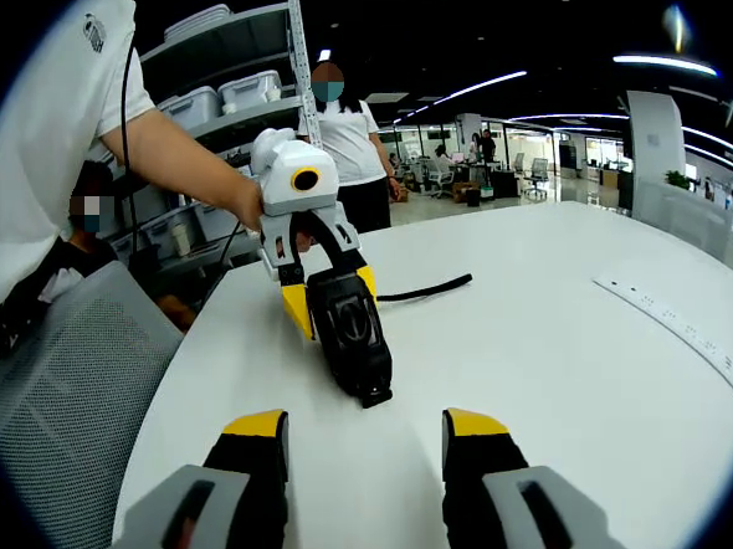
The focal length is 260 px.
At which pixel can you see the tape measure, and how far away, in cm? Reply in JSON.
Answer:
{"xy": [354, 329], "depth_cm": 17.5}

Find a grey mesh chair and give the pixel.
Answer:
[70,391]

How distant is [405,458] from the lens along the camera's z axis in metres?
0.131

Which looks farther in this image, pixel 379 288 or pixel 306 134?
pixel 306 134

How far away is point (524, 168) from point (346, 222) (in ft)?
19.202

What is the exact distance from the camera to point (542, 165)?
4.102 metres

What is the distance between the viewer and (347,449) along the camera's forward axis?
0.144m

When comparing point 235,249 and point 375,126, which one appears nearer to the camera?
point 235,249

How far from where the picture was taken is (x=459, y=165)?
4.473 meters

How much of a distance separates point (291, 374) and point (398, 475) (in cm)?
13.5

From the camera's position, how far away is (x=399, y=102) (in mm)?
4824

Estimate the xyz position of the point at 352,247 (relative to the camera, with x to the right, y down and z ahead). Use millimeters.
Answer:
(-14, -26, 259)

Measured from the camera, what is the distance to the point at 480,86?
3736 millimetres

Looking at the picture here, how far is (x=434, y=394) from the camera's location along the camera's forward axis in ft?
0.574

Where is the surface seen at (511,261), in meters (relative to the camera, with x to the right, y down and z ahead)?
(0.221, -0.022, 0.358)

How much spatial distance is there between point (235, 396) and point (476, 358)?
21.6 cm

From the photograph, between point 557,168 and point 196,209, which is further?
point 557,168

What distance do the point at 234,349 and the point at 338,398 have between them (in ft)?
0.502

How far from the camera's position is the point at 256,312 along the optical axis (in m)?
0.344
